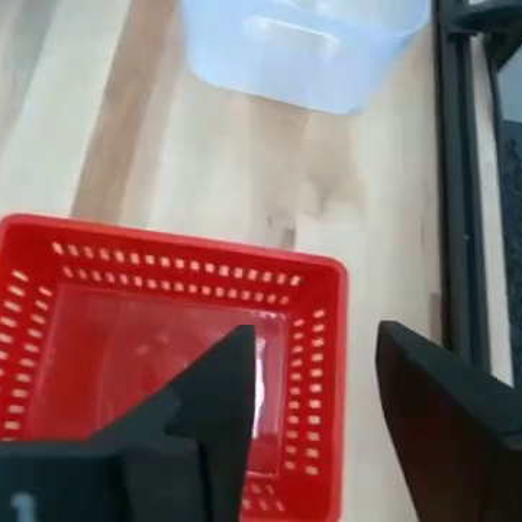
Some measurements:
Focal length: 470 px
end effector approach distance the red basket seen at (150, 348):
12.1 cm
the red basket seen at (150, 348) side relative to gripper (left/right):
Left
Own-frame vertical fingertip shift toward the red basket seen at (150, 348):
Down
